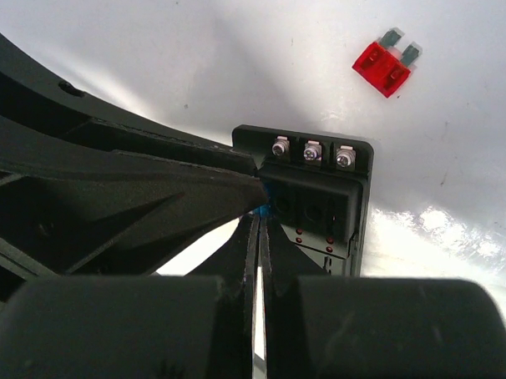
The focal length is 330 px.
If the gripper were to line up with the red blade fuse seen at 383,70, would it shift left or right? Right
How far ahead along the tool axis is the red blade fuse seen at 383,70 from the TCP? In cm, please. 2.7cm
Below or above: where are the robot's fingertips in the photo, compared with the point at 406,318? Above
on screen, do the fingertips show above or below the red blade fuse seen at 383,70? Below
